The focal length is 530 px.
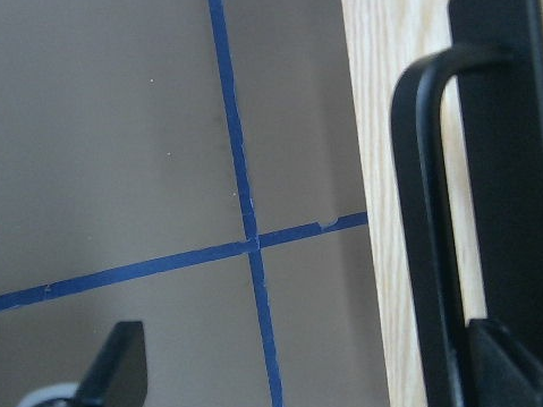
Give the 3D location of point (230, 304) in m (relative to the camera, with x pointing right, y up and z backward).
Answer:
(-0.029, -0.072, -0.380)

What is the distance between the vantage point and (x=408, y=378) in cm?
24.5

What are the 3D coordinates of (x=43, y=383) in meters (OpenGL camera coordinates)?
(-0.147, -0.116, -0.340)

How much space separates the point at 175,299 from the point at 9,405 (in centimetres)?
12.2

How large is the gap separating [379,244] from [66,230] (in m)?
0.201

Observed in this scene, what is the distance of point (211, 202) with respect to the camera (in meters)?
0.369

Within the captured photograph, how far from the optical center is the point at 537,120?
157 mm

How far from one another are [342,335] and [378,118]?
0.751 feet

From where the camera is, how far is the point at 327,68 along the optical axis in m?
0.391

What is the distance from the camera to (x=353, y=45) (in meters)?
0.241

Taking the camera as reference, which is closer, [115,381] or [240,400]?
[115,381]

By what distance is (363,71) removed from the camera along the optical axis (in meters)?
0.238

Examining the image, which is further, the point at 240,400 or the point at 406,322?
the point at 240,400

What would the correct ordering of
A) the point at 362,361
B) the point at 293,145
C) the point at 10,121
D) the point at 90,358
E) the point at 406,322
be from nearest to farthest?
the point at 406,322 < the point at 10,121 < the point at 90,358 < the point at 293,145 < the point at 362,361

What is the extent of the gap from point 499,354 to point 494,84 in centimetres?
8.7

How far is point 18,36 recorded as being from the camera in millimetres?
318

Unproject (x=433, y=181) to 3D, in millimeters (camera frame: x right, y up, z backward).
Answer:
(42, 6, -137)

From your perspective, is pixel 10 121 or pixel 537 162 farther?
pixel 10 121

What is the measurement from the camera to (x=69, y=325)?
1.124 feet

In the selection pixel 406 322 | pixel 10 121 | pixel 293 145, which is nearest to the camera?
pixel 406 322

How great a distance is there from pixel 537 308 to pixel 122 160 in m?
0.262

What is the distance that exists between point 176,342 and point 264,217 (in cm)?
10.8

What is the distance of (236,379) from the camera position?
387 mm
